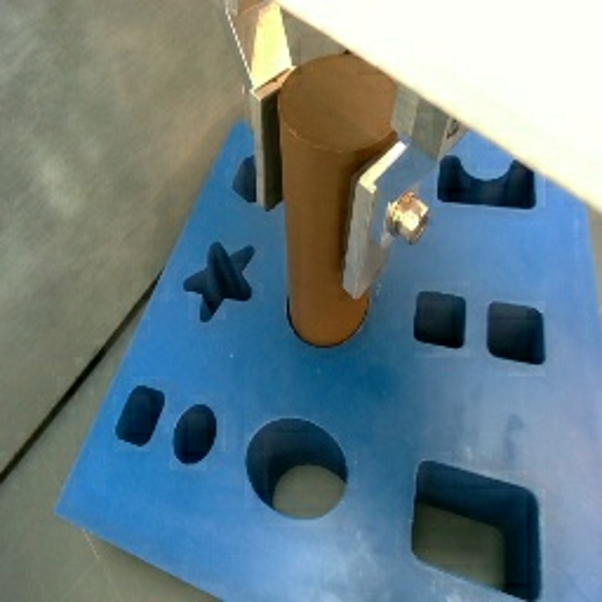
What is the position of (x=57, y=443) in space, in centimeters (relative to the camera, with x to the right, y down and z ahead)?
(-15.8, 7.0, 24.4)

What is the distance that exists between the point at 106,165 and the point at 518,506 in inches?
11.62

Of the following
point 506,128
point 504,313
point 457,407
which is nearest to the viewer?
point 506,128

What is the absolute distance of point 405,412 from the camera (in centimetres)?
15.6

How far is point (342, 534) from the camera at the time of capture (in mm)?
139

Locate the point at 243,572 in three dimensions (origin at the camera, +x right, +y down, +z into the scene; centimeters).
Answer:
(-1.9, 7.8, 14.0)

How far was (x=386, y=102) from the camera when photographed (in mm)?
130

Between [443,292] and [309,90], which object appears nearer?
[309,90]

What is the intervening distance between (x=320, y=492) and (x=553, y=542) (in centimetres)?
10.2

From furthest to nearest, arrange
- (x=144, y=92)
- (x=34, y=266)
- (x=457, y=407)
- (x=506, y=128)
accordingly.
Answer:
(x=144, y=92) → (x=34, y=266) → (x=457, y=407) → (x=506, y=128)

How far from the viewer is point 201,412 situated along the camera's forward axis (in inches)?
7.17

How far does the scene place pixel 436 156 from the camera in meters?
0.102

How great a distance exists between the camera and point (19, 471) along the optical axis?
240 millimetres

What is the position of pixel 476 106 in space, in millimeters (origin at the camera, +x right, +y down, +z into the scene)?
(32, -26, 65)

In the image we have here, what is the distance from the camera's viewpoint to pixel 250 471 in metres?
0.165

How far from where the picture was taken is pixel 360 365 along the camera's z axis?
0.557ft

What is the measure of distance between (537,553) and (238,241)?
180 millimetres

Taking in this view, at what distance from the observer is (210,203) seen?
0.246m

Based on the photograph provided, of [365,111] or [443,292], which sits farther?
[443,292]

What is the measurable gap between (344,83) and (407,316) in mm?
85

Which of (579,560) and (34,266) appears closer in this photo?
(579,560)

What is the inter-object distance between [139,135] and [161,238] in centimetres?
6.2

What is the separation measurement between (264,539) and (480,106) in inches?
5.22
